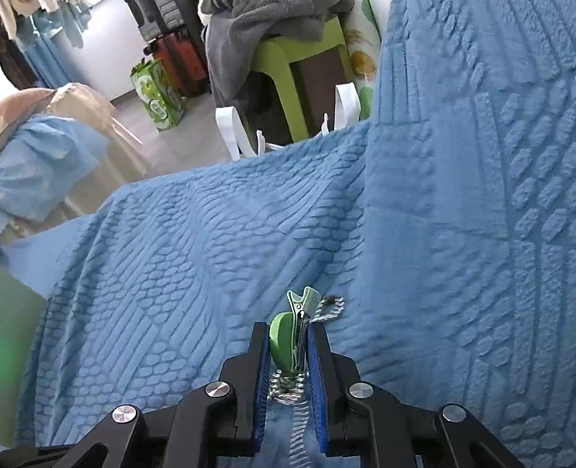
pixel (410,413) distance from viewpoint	2.7 in.
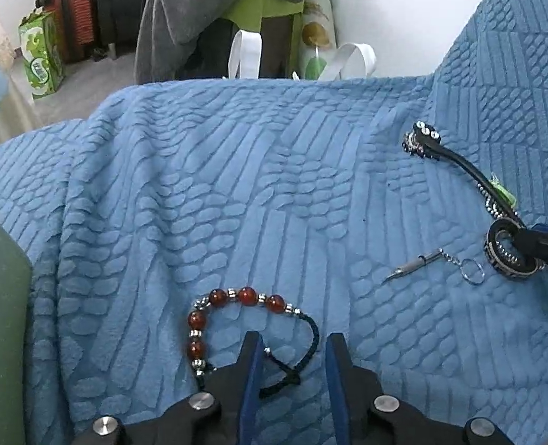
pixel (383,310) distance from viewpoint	5.7 in.
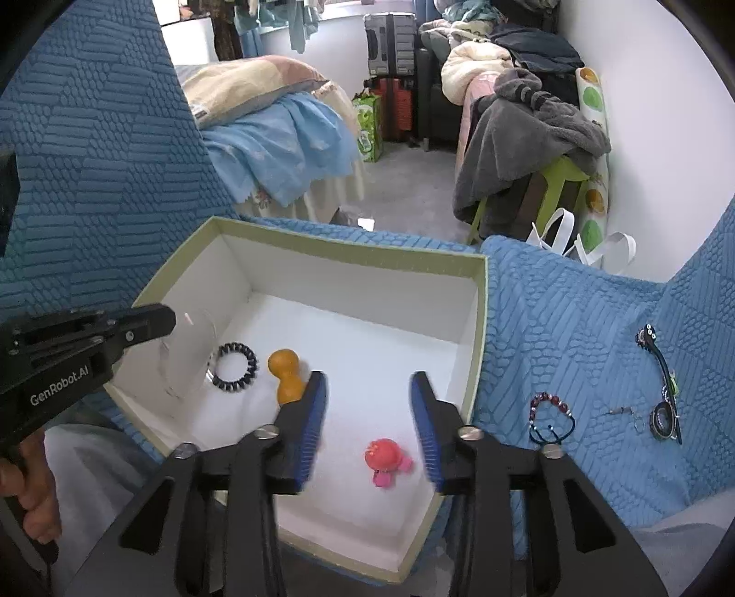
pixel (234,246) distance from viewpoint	9.7 in.
